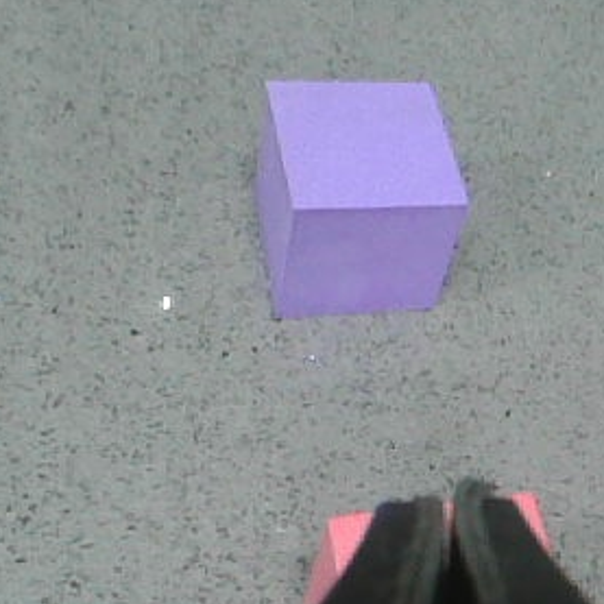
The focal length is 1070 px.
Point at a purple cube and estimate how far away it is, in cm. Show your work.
Location: (363, 195)
Edges: (354, 82), (369, 311)
Apparent size = √((369 - 354)² + (311 - 82)²) = 229 px
True size ≈ 8.2 cm
Depth = focal length × true size / apparent size = 1070 × 8.2 / 229 = 38.3 cm
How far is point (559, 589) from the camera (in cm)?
9.2
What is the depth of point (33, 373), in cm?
35.4
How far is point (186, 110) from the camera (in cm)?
44.0
